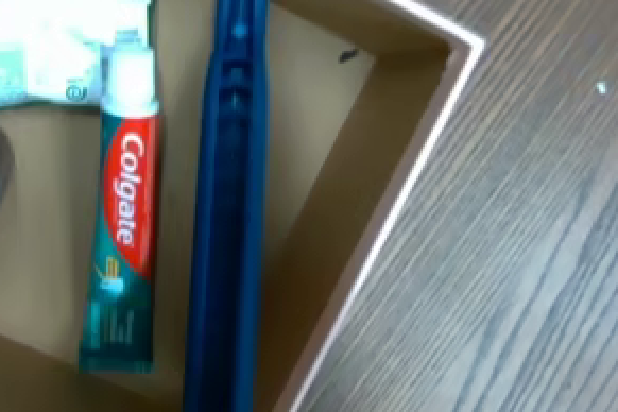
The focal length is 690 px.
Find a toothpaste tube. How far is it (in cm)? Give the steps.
Location: (117, 330)
Edges: (115, 371), (127, 46)
Size in the image = √((127 − 115)² + (371 − 46)²) = 325 px
True size ≈ 13.9 cm
Depth = focal length × true size / size in the image = 690 × 13.9 / 325 = 29.5 cm
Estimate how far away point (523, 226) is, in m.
0.312
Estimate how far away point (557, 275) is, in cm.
31.7
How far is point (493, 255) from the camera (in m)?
0.314
